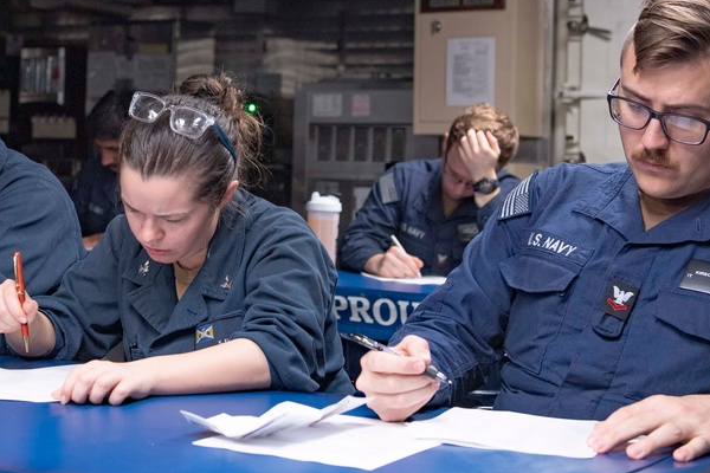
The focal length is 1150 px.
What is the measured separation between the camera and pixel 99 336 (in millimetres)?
2446

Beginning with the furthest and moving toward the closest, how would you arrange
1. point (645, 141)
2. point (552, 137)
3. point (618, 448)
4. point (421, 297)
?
point (552, 137) > point (421, 297) > point (645, 141) > point (618, 448)

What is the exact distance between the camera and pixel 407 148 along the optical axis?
6833mm

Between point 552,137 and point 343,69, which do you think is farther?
point 343,69

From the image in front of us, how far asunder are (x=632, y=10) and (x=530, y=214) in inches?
158

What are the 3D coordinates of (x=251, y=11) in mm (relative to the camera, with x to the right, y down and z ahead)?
(-713, -1552, 7847)

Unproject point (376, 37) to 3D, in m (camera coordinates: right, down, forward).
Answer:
(0.15, -1.33, 7.61)

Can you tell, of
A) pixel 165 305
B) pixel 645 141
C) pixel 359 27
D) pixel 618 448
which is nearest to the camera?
pixel 618 448

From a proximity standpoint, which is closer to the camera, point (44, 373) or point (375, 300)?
point (44, 373)

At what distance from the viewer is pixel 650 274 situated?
6.51 ft

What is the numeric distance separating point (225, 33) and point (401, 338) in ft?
20.9

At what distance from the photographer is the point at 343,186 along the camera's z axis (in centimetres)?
703

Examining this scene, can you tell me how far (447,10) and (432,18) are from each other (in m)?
0.10

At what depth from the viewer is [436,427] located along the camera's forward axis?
1.72 meters

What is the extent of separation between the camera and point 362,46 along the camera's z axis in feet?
25.2

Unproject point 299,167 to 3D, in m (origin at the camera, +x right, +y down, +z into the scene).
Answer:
(-0.35, -0.44, 7.25)

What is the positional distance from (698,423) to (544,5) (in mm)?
4881

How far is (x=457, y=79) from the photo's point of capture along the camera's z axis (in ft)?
20.2

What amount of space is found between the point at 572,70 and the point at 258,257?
13.7 feet

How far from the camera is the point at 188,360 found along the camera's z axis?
199 cm

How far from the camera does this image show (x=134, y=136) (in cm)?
221

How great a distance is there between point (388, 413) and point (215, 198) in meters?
0.66

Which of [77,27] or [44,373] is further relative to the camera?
[77,27]
